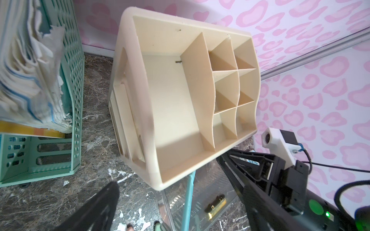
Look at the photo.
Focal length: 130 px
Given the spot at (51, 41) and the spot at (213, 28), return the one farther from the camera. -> the spot at (213, 28)
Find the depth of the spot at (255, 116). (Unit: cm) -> 23.2 centimetres
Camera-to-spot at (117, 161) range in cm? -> 33.8 centimetres
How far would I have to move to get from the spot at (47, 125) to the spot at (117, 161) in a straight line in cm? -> 21.1 centimetres
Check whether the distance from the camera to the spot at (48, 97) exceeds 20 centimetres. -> nope
